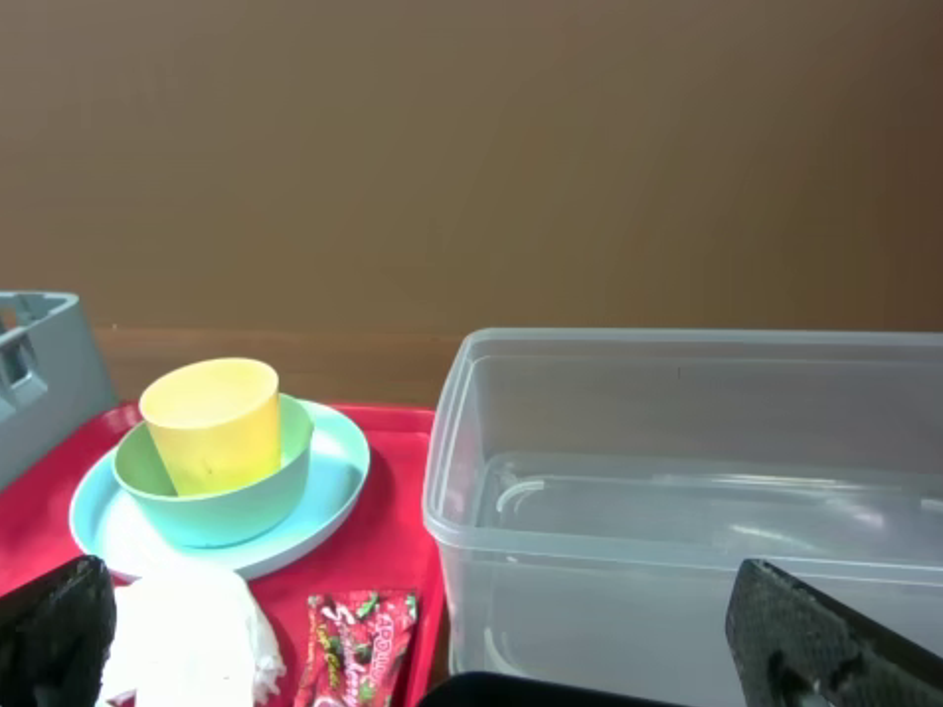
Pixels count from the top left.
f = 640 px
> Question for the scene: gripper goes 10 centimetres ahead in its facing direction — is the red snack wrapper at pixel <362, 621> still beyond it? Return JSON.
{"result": true}
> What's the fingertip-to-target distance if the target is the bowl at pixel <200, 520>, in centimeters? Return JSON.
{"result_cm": 27.7}
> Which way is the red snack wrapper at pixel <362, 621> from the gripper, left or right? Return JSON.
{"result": "left"}
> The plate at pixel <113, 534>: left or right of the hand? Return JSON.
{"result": "left"}
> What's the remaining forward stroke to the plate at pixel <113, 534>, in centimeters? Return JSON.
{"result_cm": 22.9}
